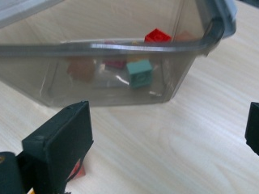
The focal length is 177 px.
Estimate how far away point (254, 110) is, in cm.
8.6
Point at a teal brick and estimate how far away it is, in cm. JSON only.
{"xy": [140, 73], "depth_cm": 17.0}
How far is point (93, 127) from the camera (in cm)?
23.3
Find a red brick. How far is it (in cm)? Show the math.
Location: (157, 35)
Endpoints: (145, 35), (169, 35)
Span in pixels = 169 - 145 = 24 px
Real span ≈ 3.9 cm
Distance = focal length × real span / span in pixels = 177 × 3.9 / 24 = 28.8 cm
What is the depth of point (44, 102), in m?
0.224
